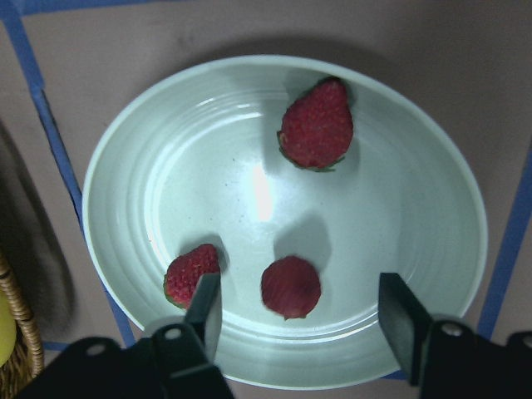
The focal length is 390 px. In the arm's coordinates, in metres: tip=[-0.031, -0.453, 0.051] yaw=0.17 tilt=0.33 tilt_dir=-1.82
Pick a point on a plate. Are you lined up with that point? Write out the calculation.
Plate: at (399, 191)
Going straight down, the gripper lands at: (309, 225)
Offset right in the picture: about 0.043 m
Offset up in the picture: about 0.024 m
Picture right, in the arm's axes = (cos(yaw), sin(yaw)) = (cos(0.17), sin(0.17)) = (0.986, 0.169)
Picture up, in the arm's axes = (-sin(yaw), cos(yaw)) = (-0.169, 0.986)
Move = offset right * picture right + offset up * picture up = 0.043 * (0.986, 0.169) + 0.024 * (-0.169, 0.986) = (0.038, 0.031) m
Goal = tip + move = (-0.031, -0.453) + (0.038, 0.031) = (0.007, -0.422) m
Length of the move = sqrt(0.038^2 + 0.031^2) = 0.049 m
Lined up (within 0.02 m)? 0.049 >= 0.02, so no
